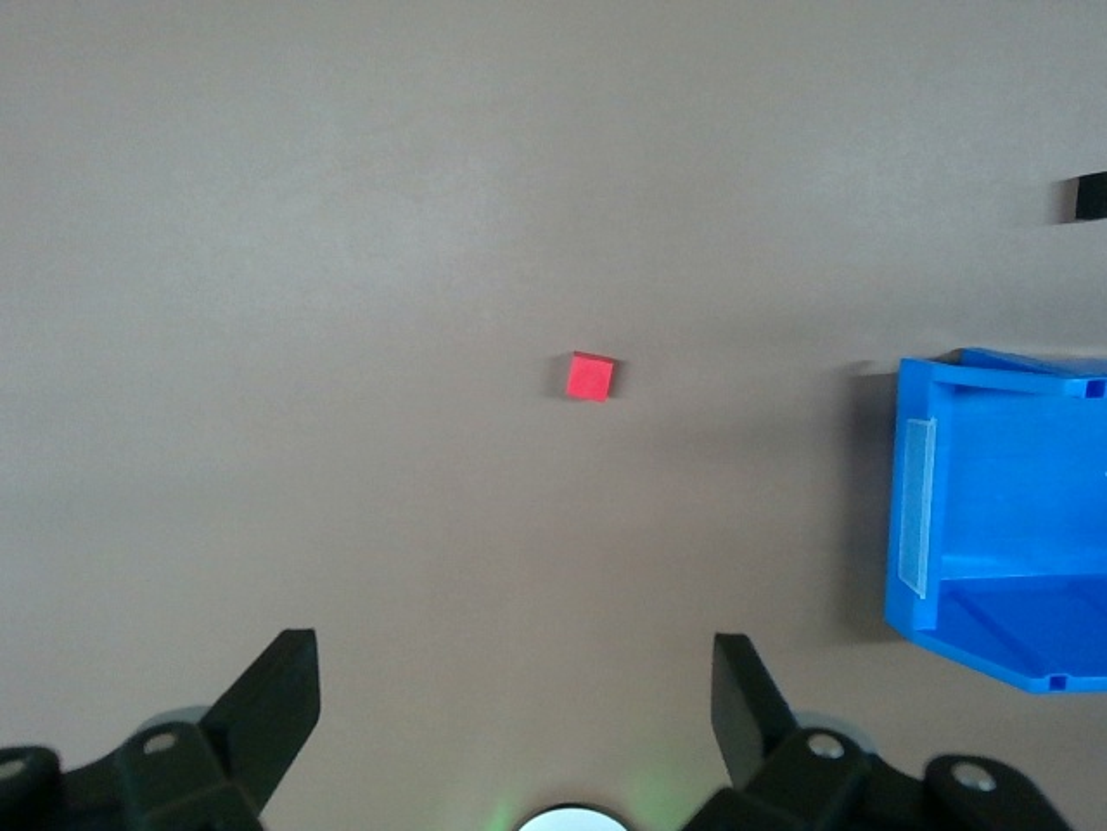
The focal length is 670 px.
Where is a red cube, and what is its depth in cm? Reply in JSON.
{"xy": [590, 371], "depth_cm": 57.9}
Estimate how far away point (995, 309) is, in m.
0.572
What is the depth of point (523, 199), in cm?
57.1
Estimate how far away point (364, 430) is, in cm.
62.2
